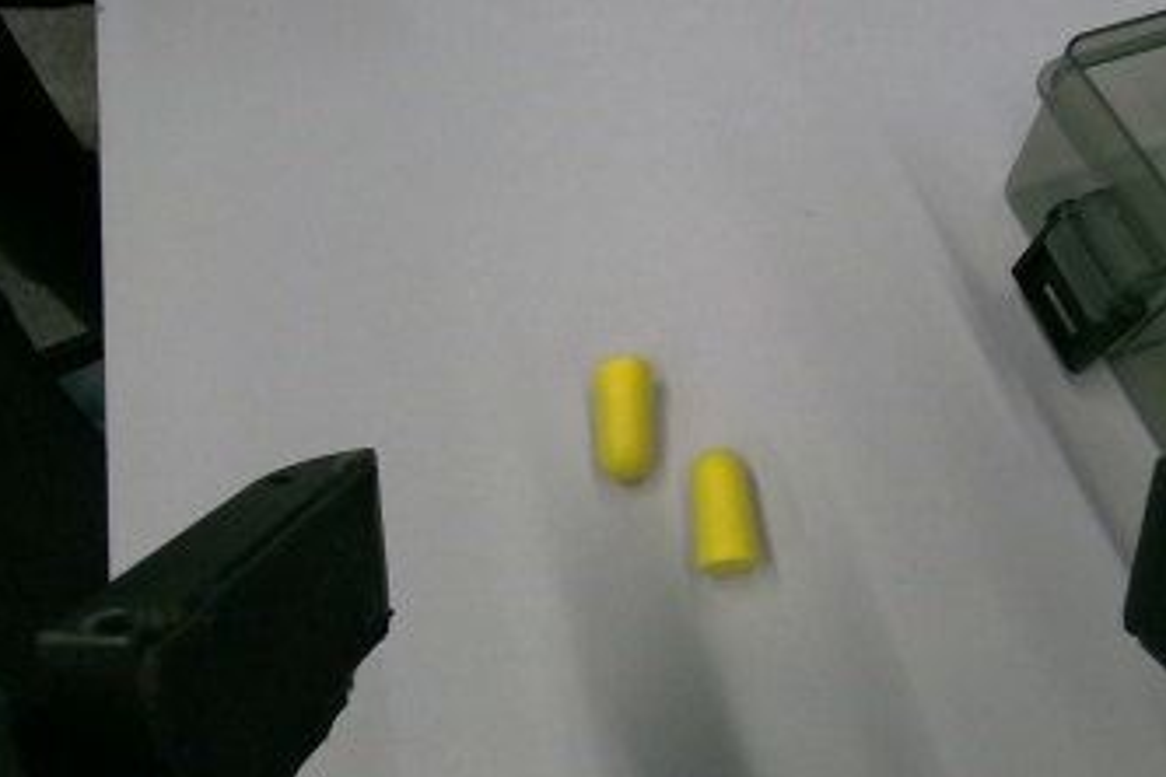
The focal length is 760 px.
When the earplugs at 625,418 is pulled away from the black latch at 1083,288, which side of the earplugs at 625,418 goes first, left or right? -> left
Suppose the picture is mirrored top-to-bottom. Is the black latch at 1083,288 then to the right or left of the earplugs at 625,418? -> right
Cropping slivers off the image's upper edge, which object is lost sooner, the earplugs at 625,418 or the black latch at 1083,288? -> the black latch
